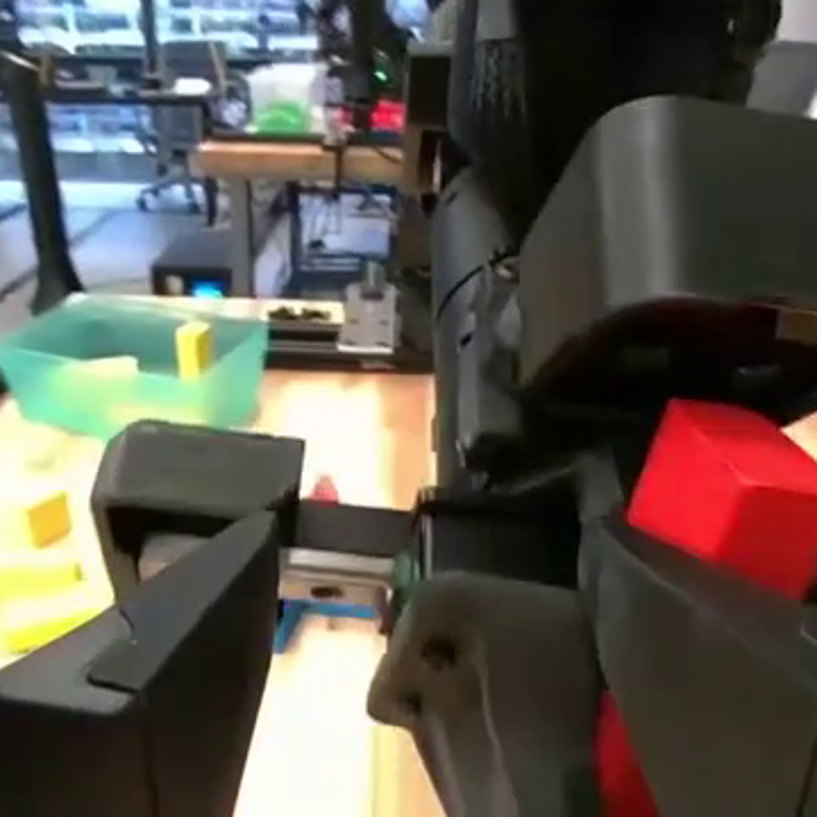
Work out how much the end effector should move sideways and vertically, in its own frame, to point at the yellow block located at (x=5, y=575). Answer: The gripper should go 20.2 centimeters to the left and 15.8 centimeters down.
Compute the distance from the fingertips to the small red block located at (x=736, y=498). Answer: roughly 4.2 centimeters
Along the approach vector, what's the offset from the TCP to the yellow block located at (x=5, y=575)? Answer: Approx. 24.0 centimeters.
